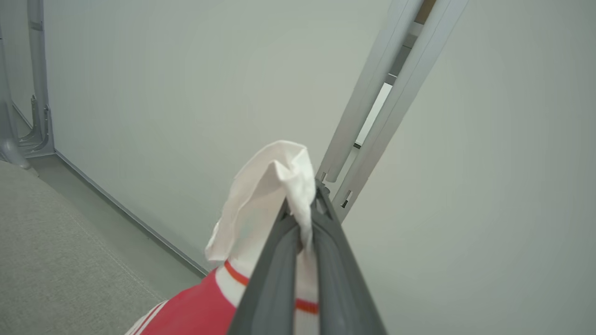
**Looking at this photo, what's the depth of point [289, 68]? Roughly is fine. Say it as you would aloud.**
fifteen inches

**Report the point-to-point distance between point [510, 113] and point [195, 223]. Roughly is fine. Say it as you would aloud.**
twenty-five inches

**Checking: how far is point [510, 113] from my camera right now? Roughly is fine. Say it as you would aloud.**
eleven inches

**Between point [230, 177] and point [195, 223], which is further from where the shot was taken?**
point [195, 223]

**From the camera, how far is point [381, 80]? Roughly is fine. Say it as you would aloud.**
thirteen inches

